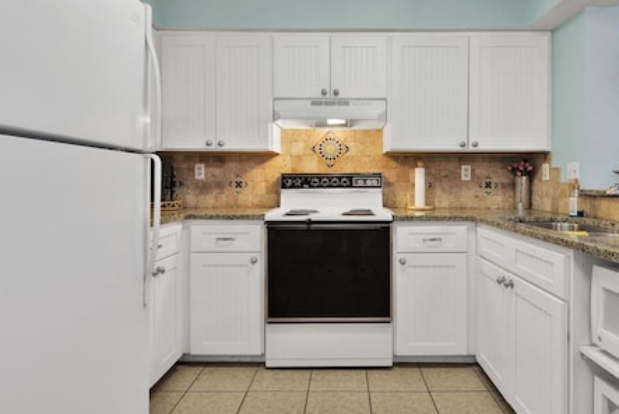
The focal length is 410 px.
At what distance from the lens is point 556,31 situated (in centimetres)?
253

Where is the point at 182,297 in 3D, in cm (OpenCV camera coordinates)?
(-74, 53, 254)

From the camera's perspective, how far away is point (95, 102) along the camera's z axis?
1.06 metres

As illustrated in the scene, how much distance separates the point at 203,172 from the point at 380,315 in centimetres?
167

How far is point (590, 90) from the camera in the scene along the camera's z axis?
2.20 metres

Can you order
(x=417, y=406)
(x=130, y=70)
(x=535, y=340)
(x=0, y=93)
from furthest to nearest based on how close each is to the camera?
(x=417, y=406) > (x=535, y=340) > (x=130, y=70) > (x=0, y=93)

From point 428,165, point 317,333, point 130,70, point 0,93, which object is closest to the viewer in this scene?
point 0,93

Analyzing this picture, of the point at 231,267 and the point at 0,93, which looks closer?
the point at 0,93

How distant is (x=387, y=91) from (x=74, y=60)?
2.08 meters

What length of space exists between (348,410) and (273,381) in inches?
20.7

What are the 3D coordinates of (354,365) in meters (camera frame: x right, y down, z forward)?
(0.28, 0.94, 2.46)

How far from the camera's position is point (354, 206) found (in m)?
2.93

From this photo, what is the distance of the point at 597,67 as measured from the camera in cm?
219

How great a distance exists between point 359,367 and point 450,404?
60 centimetres

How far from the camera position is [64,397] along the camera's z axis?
3.23 ft

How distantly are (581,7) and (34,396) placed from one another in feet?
9.60

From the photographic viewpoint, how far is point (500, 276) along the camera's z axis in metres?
1.98

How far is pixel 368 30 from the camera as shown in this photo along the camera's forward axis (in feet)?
8.78

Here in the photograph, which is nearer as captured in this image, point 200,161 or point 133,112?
point 133,112

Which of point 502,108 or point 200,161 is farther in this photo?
point 200,161

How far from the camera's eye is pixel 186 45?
2.80 metres

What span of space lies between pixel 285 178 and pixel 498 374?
1.80 meters

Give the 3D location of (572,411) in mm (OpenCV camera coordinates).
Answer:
(924, 716, 1380)
